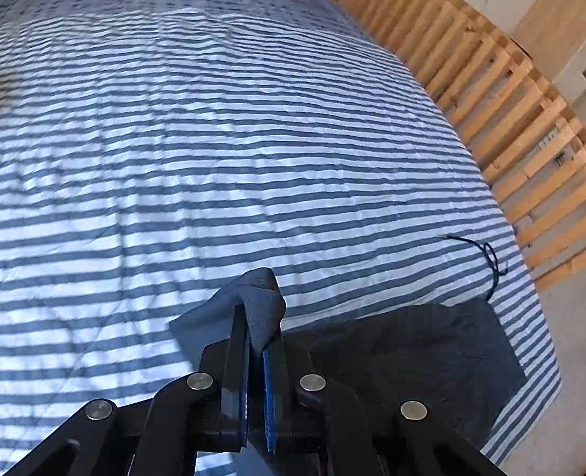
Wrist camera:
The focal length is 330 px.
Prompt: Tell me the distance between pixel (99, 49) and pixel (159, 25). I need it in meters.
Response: 0.127 m

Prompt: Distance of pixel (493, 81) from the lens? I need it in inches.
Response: 20.6 in

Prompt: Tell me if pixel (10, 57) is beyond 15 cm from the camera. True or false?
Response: True

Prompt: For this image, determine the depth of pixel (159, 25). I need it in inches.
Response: 17.1 in

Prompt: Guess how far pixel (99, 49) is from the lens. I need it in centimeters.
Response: 35.8 cm

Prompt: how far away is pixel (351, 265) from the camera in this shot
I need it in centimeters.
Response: 34.0 cm

